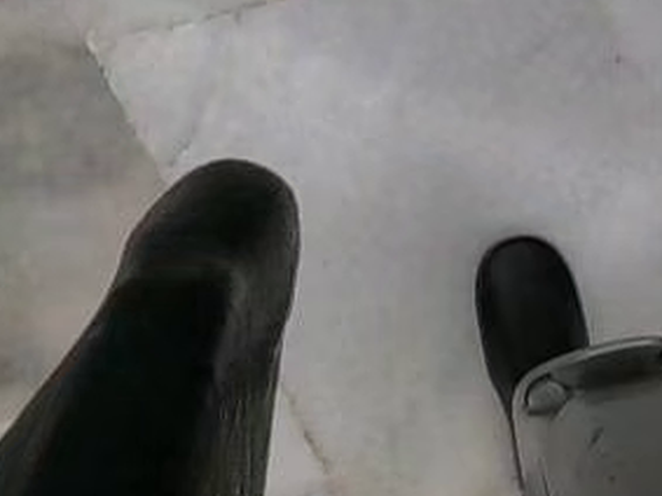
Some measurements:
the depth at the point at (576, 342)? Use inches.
Close to 23.3 in.
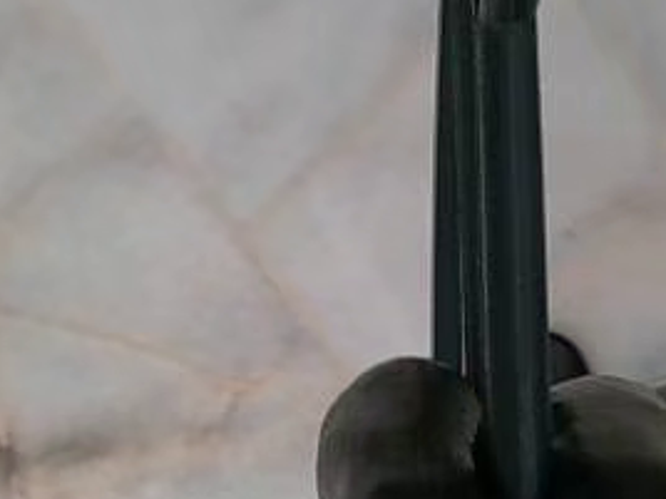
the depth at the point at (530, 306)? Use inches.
Close to 3.4 in.
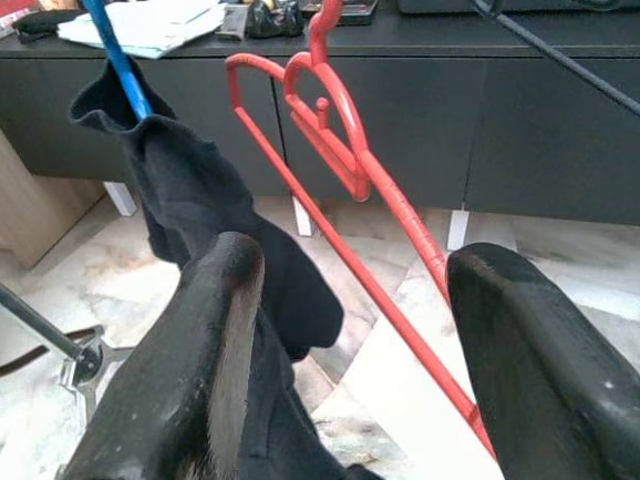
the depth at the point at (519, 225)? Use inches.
Close to 47.3 in.
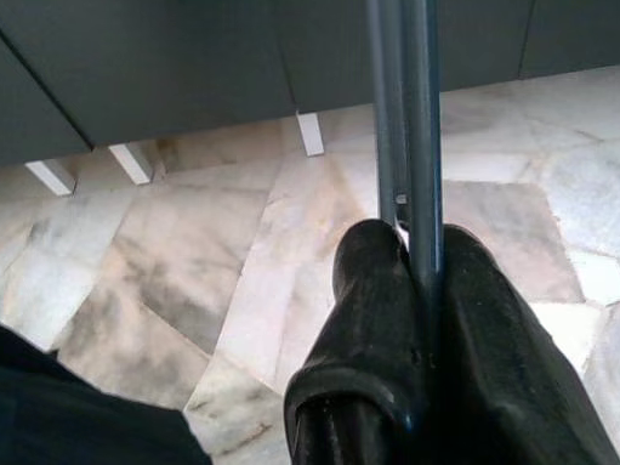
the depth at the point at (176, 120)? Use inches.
Close to 33.7 in.
